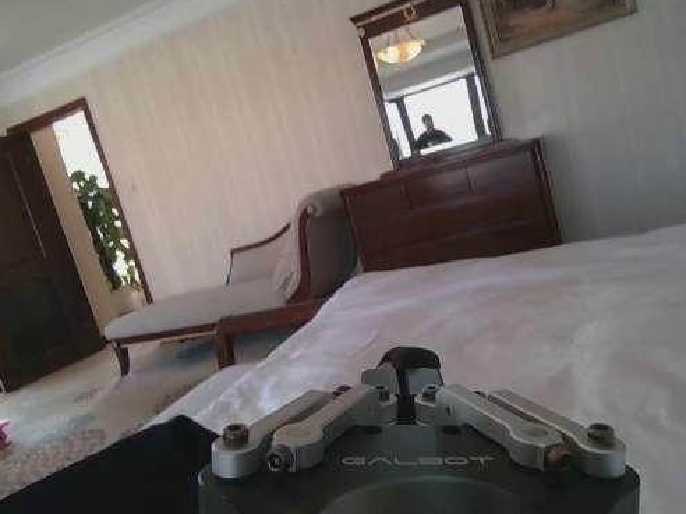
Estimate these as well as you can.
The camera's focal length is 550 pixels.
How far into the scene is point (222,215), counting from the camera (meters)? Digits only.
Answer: 4.171
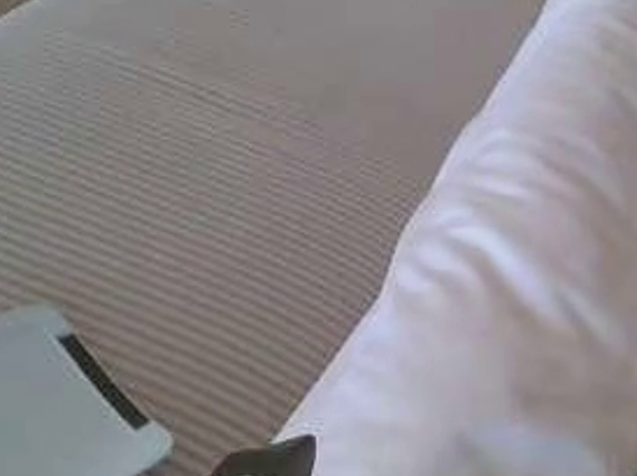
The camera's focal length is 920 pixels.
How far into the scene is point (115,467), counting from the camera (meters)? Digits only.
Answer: 0.514
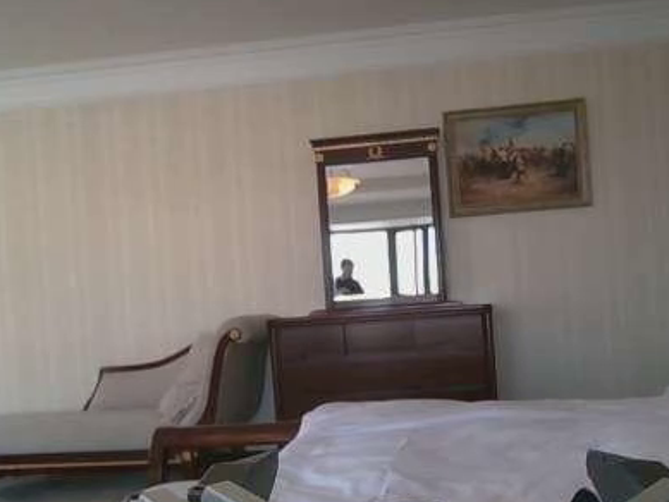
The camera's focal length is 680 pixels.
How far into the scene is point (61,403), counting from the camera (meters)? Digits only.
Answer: 4.254
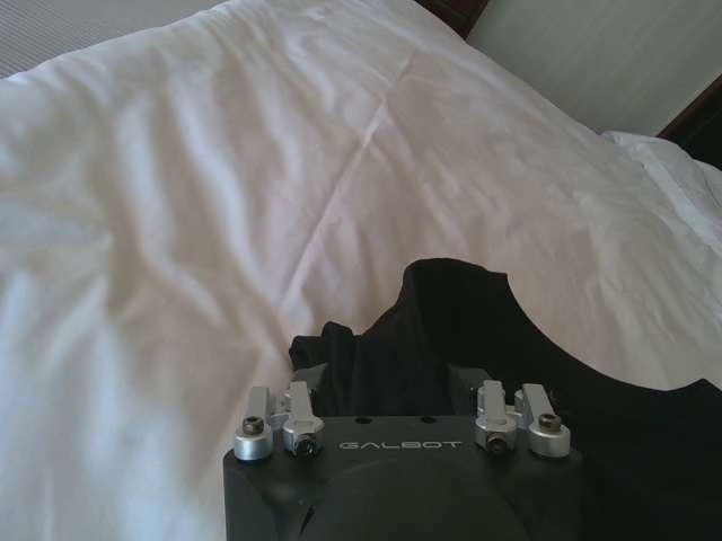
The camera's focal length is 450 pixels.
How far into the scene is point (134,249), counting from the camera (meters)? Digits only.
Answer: 0.290
